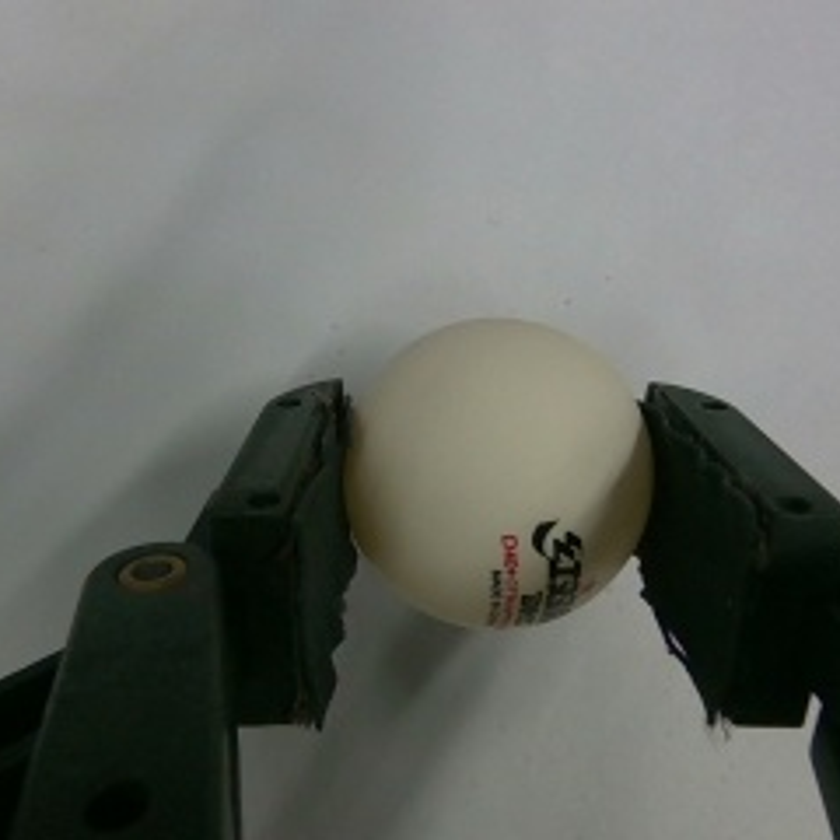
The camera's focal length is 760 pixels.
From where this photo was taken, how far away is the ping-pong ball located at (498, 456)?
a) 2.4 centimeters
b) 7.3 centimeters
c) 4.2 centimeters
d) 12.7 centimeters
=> b
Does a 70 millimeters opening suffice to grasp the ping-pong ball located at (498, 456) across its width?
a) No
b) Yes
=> b
